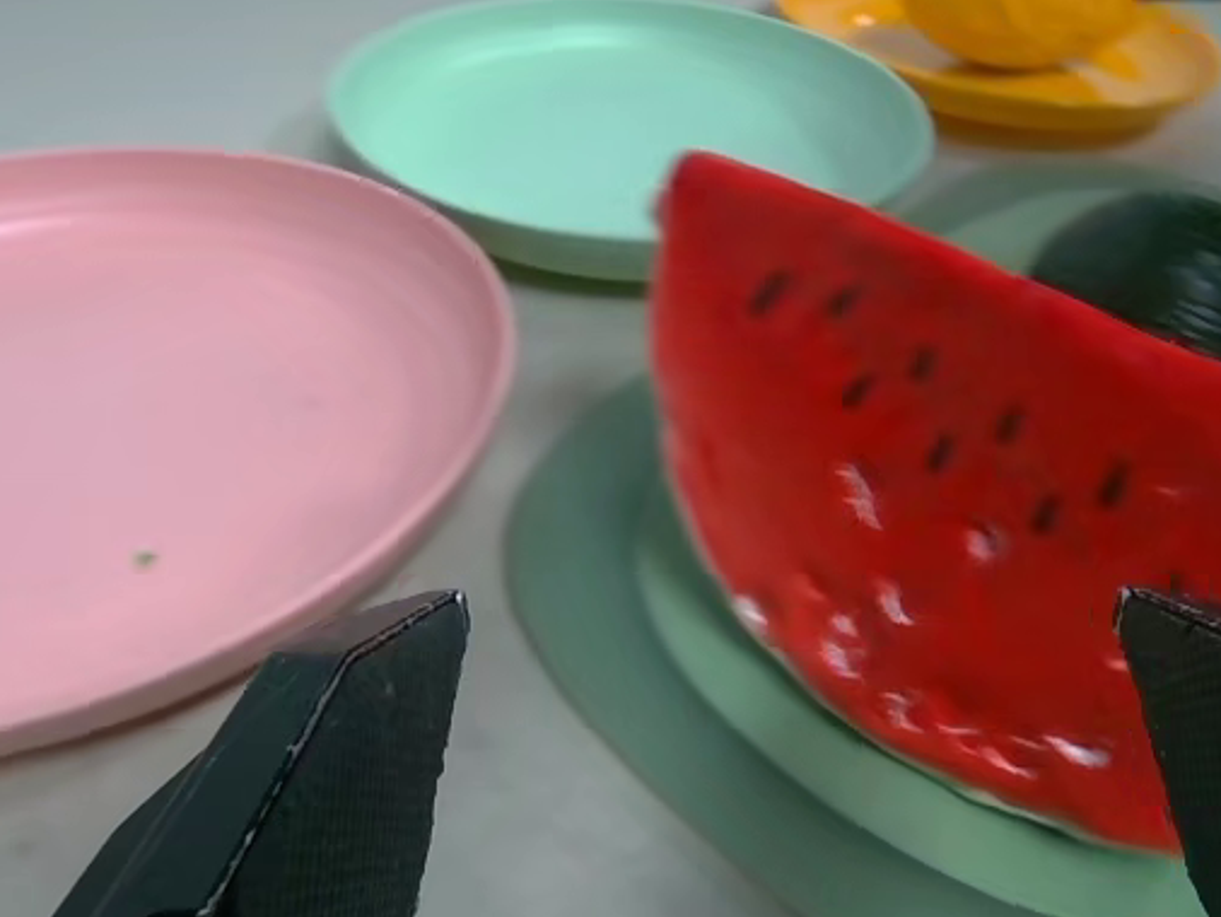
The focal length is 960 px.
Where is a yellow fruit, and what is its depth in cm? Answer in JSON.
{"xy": [1000, 10], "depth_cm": 36.8}
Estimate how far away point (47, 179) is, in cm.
25.6
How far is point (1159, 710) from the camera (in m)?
0.093
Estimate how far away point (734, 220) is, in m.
0.151
